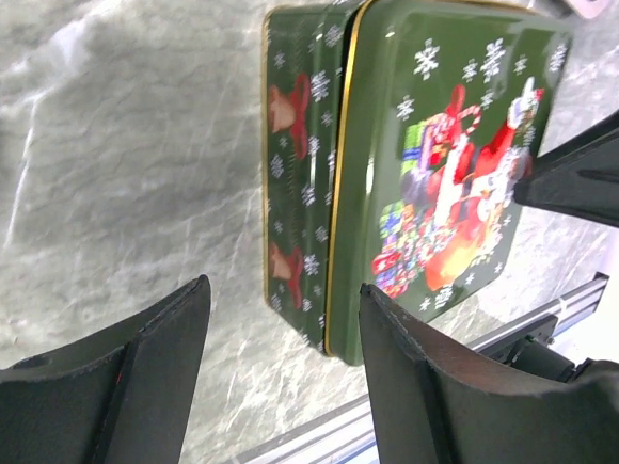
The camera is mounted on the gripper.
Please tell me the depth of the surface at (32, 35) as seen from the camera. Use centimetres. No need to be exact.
14 centimetres
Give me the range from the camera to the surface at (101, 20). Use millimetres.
153 millimetres
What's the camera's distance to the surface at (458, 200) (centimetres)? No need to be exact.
22 centimetres
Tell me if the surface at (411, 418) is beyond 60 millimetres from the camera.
yes
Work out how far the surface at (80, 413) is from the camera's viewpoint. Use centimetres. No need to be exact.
6 centimetres
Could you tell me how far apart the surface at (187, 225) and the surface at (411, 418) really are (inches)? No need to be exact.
6 inches
